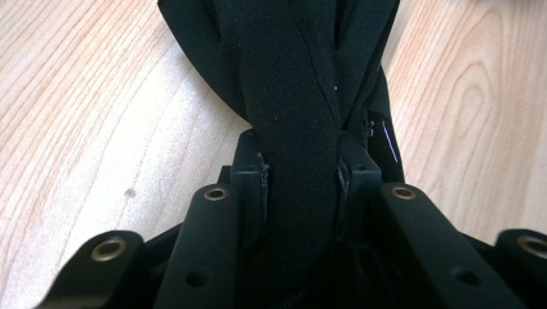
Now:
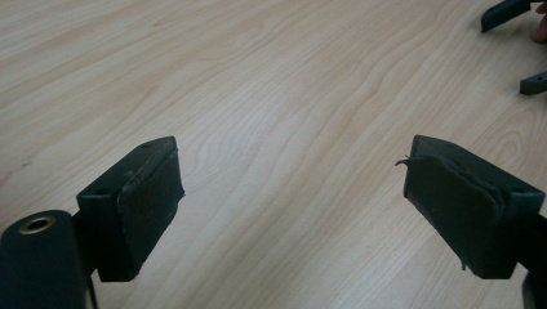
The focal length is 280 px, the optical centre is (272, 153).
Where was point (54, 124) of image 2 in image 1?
out of view
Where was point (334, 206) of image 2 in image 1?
out of view
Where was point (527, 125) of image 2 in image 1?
[491, 43]
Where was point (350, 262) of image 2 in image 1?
out of view
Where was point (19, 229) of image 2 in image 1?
on the gripper
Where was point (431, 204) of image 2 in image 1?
on the gripper
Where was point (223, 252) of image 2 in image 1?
out of view
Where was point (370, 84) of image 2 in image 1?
hidden
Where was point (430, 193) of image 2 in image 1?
on the gripper
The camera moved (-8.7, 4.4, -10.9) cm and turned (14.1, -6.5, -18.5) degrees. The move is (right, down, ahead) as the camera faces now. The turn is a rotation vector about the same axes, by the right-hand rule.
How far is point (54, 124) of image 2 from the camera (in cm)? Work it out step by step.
Same point in image 1: out of view, so can't triangulate
Estimated depth ≈ 19.9 cm
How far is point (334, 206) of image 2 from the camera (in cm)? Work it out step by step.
Same point in image 1: out of view, so can't triangulate
Estimated depth ≈ 19.4 cm
